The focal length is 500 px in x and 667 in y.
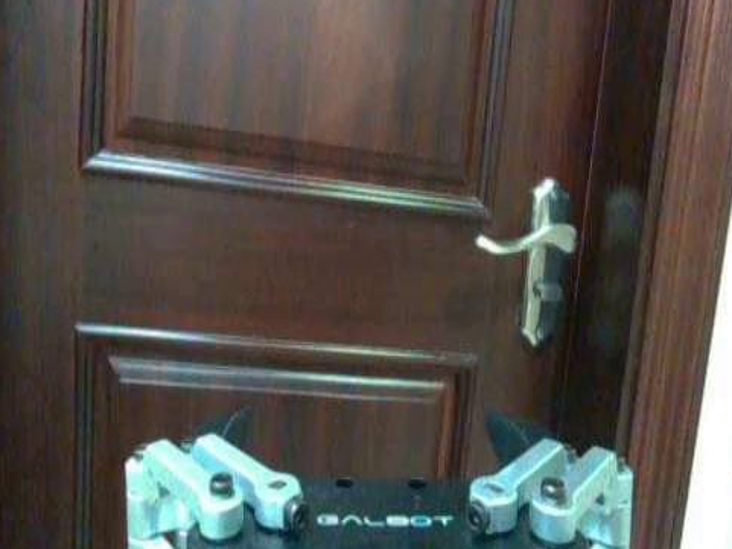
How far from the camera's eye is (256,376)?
573 millimetres

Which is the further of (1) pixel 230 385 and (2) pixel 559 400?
(2) pixel 559 400

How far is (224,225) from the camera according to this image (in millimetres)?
545

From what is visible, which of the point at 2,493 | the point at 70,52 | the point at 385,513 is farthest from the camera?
the point at 2,493

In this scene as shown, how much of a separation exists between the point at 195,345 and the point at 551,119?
0.458m

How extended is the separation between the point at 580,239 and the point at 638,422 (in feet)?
0.549

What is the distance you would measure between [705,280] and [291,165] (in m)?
0.433

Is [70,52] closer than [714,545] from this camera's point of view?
Yes

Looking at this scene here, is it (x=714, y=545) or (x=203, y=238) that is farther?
(x=714, y=545)

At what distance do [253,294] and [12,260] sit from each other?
0.831 feet

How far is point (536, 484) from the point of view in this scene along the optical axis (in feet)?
0.520

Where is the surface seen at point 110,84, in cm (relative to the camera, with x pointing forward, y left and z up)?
(50.6, 26.8, 15.0)

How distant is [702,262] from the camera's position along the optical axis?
0.507 metres

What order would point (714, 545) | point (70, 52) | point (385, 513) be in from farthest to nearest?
point (714, 545), point (70, 52), point (385, 513)

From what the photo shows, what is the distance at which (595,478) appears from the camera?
0.160 metres

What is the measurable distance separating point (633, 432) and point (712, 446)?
128mm

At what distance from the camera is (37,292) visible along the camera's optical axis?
520 mm

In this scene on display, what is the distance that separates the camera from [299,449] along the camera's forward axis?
594mm

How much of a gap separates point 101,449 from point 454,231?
0.447 meters

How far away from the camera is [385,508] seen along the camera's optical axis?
0.155m

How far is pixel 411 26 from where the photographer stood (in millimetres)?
553

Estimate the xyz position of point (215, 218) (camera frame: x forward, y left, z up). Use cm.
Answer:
(54.2, 16.7, 4.7)

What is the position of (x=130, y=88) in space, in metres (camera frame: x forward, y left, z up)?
(0.510, 0.249, 0.147)
